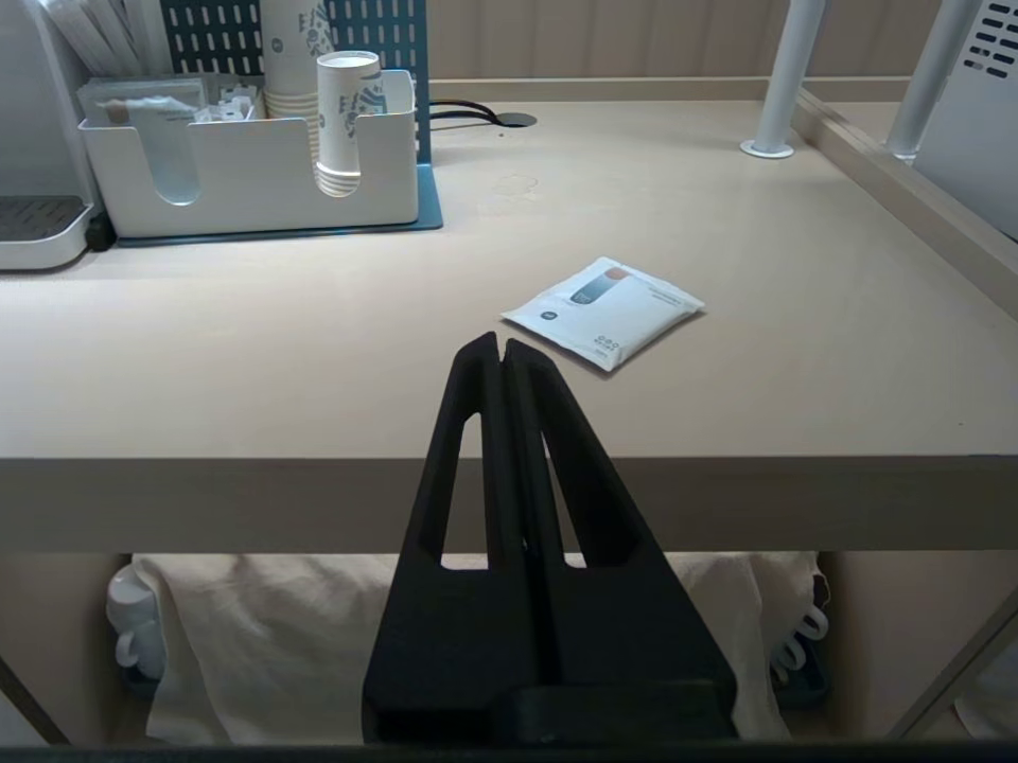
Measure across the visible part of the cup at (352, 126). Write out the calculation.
Actual size ≈ 9.8 cm
Edge pixels: (352, 51), (352, 173)
Size in the image = 173 − 51 = 122 px
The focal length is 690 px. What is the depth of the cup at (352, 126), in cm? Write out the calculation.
Distance = focal length × actual size ÷ size in the image = 690 × 9.8 ÷ 122 = 55.4 cm
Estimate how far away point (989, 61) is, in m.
0.585
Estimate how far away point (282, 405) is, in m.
0.443
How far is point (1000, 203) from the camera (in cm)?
58.8
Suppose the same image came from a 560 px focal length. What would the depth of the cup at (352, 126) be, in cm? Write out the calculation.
Distance = focal length × actual size ÷ size in the image = 560 × 9.8 ÷ 122 = 45.0 cm
